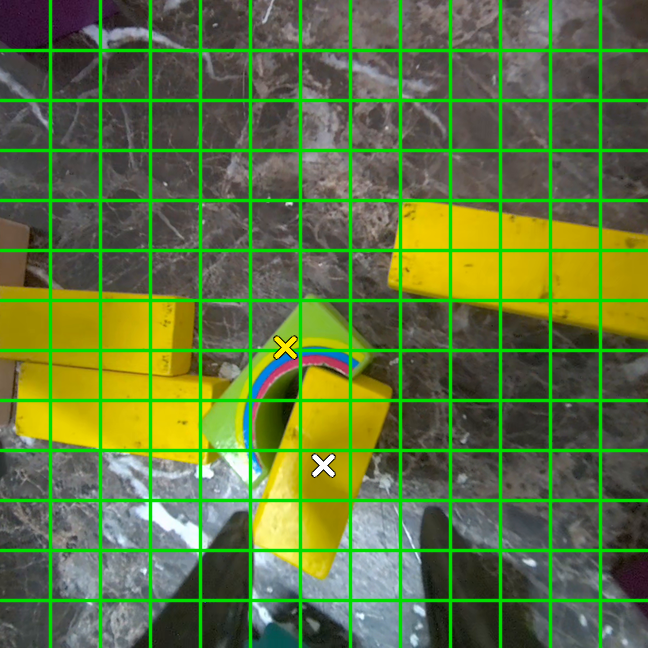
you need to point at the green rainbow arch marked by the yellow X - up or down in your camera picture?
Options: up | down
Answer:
up
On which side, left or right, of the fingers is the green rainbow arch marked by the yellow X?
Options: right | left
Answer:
left
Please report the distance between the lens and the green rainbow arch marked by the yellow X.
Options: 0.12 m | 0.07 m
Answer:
0.12 m
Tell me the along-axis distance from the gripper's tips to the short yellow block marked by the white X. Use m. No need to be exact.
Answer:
0.02 m
